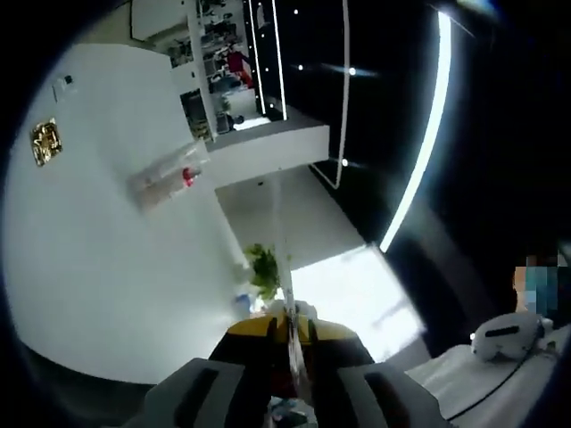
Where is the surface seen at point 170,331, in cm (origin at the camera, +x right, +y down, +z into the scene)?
(-24.9, 19.8, 28.2)

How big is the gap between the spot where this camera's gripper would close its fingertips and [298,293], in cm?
249.4

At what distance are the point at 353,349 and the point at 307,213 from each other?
322.3cm

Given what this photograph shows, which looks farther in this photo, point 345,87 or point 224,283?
point 345,87

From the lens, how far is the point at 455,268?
1.719m

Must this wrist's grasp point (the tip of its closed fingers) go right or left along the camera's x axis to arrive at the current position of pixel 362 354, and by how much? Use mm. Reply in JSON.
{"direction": "right", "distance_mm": 32}

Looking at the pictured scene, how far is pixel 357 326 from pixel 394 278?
38.04 inches

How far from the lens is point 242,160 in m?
2.642

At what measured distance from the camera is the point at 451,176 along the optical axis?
146.9cm

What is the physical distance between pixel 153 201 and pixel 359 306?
2.611 meters

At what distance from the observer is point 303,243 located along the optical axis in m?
2.932

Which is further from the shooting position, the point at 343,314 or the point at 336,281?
the point at 336,281

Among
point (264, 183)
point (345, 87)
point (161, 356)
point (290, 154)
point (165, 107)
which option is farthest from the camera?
point (264, 183)

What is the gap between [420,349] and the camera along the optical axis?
190.0 cm

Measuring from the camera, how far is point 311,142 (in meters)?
2.801

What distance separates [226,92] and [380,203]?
3.839 meters

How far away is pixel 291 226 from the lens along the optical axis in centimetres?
309.8

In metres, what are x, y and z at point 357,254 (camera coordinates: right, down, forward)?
(0.982, 0.337, 2.831)

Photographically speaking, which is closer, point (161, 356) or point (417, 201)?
point (161, 356)

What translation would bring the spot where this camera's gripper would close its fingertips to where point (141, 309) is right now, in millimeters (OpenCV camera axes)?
(-258, 80, 99)

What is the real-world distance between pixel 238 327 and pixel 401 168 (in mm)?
2778

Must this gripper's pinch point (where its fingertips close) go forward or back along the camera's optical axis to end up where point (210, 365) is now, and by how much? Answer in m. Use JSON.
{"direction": "back", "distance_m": 0.071}

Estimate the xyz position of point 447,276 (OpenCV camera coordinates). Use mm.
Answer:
(2044, 585, 1862)

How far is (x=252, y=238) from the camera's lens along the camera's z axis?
2.953 m

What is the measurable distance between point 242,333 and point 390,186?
2938 millimetres

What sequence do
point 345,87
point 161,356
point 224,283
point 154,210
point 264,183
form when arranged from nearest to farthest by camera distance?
point 161,356 < point 154,210 < point 224,283 < point 345,87 < point 264,183

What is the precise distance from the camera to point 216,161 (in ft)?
8.192
